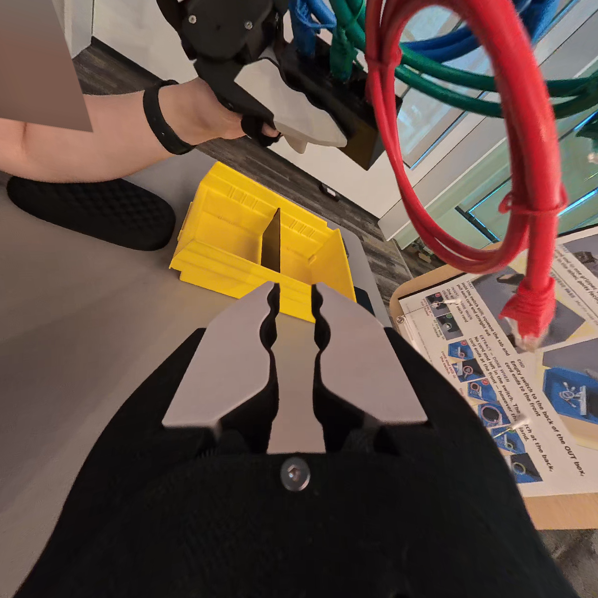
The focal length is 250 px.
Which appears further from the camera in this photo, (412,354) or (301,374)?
(301,374)

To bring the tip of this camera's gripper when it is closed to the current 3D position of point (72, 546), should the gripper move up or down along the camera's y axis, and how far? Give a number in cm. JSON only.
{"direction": "down", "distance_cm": 5.0}

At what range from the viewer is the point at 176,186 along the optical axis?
494mm

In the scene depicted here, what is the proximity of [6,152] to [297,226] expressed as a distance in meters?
0.418

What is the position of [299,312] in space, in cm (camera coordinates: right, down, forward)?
(0.0, 2.6, 46.7)

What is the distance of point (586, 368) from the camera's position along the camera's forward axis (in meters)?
0.290

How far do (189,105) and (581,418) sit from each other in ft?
1.717

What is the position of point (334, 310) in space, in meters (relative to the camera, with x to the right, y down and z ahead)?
(0.015, 0.005, 0.105)

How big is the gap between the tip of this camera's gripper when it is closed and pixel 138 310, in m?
0.274

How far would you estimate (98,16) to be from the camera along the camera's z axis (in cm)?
181.4

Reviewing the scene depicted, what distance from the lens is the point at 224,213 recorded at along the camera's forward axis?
0.505 metres

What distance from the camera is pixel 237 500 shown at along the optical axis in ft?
0.153

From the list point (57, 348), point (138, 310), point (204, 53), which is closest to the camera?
point (204, 53)

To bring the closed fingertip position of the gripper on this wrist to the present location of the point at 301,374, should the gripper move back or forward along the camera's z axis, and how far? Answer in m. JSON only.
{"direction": "forward", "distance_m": 0.275}

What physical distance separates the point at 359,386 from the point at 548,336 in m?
0.390

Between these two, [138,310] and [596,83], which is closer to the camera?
[596,83]

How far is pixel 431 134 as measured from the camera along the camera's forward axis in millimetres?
2868

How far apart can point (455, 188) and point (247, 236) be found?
3.538 metres

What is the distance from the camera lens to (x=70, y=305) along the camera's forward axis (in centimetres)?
28.6

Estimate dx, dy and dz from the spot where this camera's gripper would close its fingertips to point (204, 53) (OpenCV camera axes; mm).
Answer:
(-66, -170, 35)

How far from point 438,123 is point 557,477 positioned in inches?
139.06

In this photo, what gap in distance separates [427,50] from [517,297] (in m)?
0.140

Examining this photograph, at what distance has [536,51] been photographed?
2321 mm

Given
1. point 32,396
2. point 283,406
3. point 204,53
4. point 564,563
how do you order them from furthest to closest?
point 564,563, point 283,406, point 32,396, point 204,53

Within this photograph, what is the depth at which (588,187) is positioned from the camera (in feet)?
12.490

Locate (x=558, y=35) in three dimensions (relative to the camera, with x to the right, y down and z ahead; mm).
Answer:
(2323, -2354, 2245)

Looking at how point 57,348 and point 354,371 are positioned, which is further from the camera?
point 57,348
